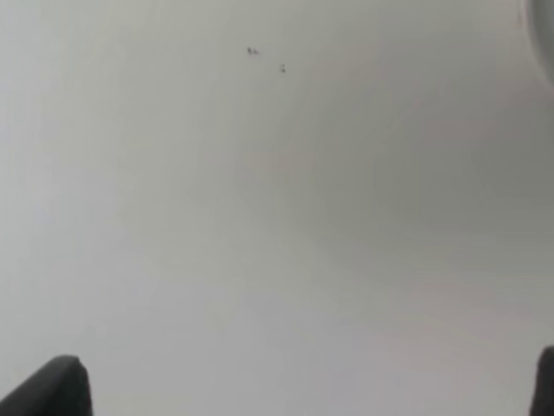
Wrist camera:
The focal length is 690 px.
- range to the surface at x=501, y=369: 7.9 inches
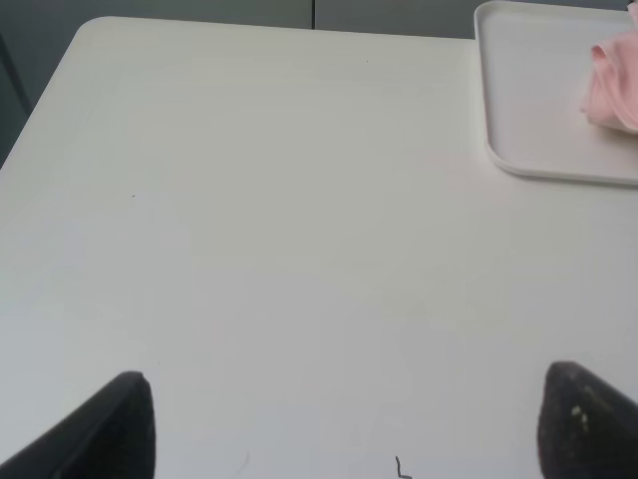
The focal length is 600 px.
- range to the surface at x=425, y=239: 15.6 inches
